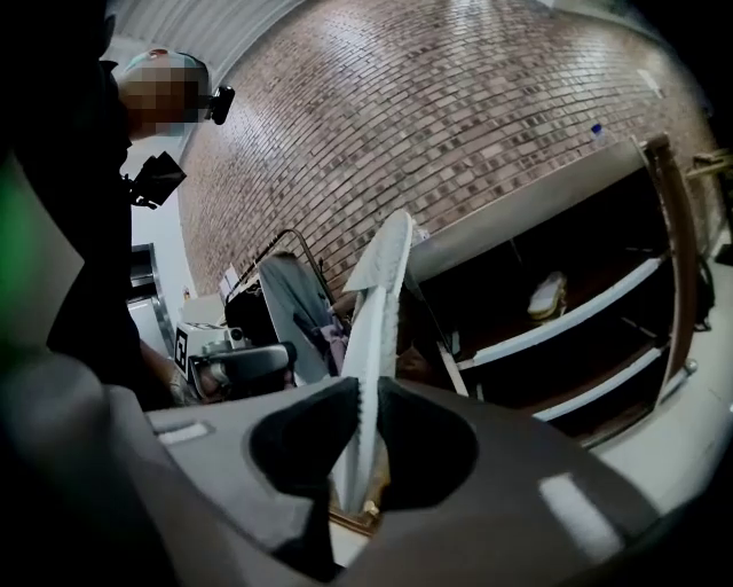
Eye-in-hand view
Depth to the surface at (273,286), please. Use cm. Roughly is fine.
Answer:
62 cm
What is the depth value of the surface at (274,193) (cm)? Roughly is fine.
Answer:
105 cm
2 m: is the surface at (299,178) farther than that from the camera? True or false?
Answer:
false
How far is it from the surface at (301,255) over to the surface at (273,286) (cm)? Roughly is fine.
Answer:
49 cm
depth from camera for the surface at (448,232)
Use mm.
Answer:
321 mm
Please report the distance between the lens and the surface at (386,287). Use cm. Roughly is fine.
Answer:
13 cm
